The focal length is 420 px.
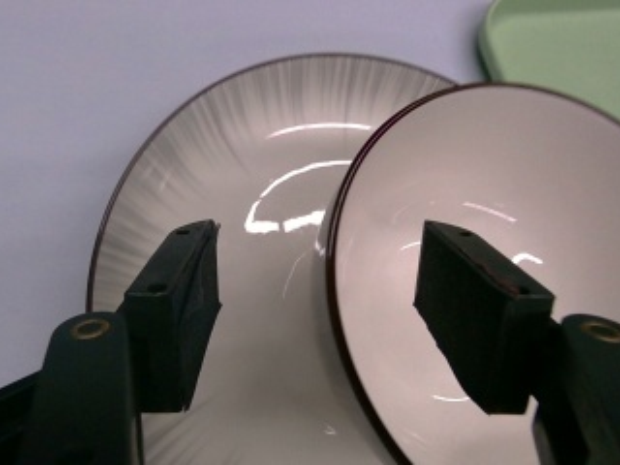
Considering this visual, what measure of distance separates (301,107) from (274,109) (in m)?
0.012

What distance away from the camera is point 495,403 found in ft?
0.256

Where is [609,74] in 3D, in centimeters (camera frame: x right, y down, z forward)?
(16.1, -8.6, 23.9)

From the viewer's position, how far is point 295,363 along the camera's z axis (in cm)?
15.5

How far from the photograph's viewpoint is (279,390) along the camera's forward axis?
0.493 feet

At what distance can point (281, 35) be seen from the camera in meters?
0.200

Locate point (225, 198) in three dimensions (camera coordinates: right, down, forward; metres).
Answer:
(-0.033, -0.013, 0.163)

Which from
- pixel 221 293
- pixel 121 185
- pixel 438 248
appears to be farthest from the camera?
pixel 221 293

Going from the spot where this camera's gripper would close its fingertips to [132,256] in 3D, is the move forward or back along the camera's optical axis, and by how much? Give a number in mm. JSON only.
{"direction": "forward", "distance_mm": 24}

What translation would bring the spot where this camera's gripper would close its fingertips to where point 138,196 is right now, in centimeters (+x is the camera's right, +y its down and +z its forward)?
(-5.9, -2.0, 2.5)

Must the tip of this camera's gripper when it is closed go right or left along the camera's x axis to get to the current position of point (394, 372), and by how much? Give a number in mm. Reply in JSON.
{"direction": "right", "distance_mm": 29}

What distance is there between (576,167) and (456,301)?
0.092m

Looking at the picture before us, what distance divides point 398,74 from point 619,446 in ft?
0.501

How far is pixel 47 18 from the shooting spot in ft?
0.573

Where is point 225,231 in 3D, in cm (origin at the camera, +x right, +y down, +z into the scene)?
(-3.3, 0.0, 16.1)

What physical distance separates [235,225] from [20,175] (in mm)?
85

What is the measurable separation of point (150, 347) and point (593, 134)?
14.7 centimetres

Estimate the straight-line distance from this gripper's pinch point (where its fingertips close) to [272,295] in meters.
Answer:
0.051

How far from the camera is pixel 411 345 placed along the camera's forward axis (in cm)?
15.9

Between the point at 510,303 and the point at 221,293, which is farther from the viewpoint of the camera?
the point at 221,293

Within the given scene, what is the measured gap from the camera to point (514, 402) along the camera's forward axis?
0.255 ft

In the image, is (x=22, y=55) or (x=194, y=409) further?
(x=22, y=55)

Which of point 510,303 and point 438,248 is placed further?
point 438,248

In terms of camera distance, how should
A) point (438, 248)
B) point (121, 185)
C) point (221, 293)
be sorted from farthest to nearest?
point (221, 293), point (121, 185), point (438, 248)

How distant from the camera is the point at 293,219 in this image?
0.556 ft

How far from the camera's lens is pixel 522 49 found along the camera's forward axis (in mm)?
230

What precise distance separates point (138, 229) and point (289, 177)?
0.064 metres
